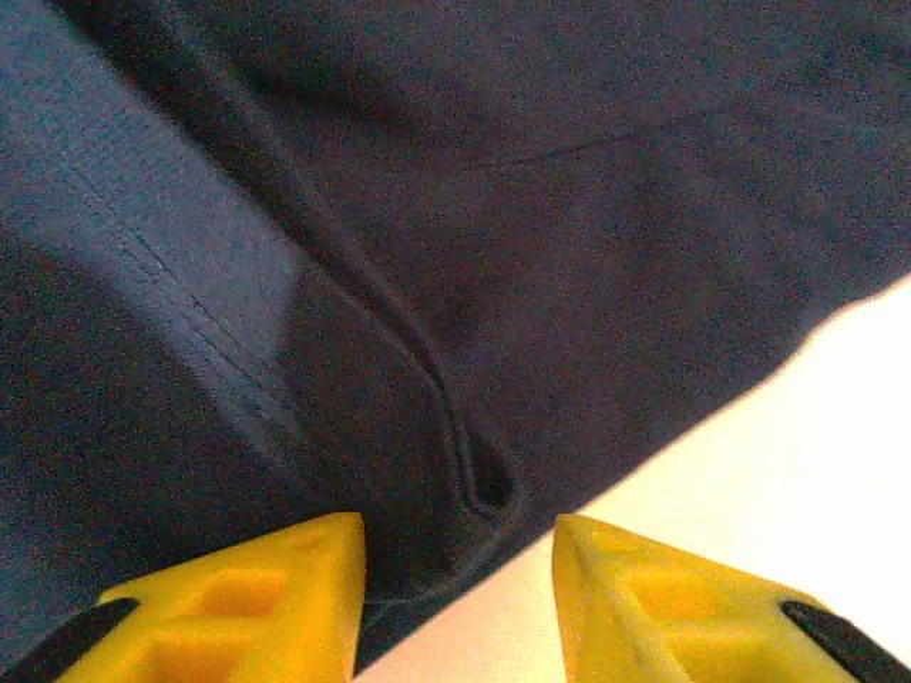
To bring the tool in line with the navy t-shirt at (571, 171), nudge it right.
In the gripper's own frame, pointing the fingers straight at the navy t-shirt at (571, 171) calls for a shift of 3 centimetres right and 5 centimetres up.
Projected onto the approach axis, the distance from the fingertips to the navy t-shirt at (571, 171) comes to 6 centimetres.
